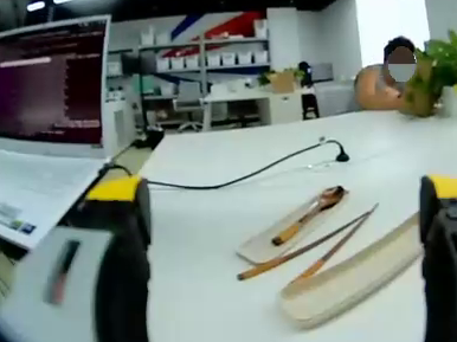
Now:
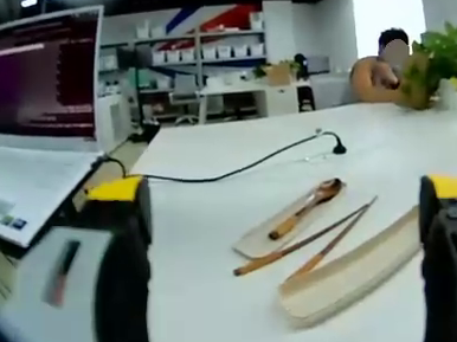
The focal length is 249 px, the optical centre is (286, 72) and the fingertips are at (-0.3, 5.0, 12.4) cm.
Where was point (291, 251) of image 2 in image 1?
[294, 256]
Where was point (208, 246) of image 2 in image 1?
[211, 251]
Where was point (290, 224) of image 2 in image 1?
[293, 230]
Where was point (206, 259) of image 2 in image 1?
[208, 263]
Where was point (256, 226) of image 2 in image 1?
[259, 232]
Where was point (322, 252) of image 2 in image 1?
[323, 258]
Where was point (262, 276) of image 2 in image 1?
[264, 280]
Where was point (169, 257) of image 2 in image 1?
[172, 261]
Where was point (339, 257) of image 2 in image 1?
[340, 262]
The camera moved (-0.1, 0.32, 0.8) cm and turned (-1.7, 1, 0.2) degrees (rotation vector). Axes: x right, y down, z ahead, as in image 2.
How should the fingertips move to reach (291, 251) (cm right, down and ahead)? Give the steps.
Same point in image 1: (294, 256)
Lens distortion: too large to triangulate
Depth by eye ≈ 25.3 cm
Right of the camera ≈ 0.7 cm
Down from the camera ≈ 22.5 cm
Offset = (right, down, depth) - fingertips = (0.7, 22.5, 25.3) - (-0.3, 5.0, 12.4) = (1.0, 17.5, 12.9) cm
Between the fingers? no
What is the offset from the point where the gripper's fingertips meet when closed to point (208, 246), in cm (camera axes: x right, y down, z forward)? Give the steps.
Same point in image 1: (211, 251)
Lens distortion: too large to triangulate
Depth by eye ≈ 26.0 cm
Right of the camera ≈ -10.3 cm
Down from the camera ≈ 23.3 cm
Offset = (right, down, depth) - fingertips = (-10.3, 23.3, 26.0) - (-0.3, 5.0, 12.4) = (-10.0, 18.3, 13.6) cm
Between the fingers? no
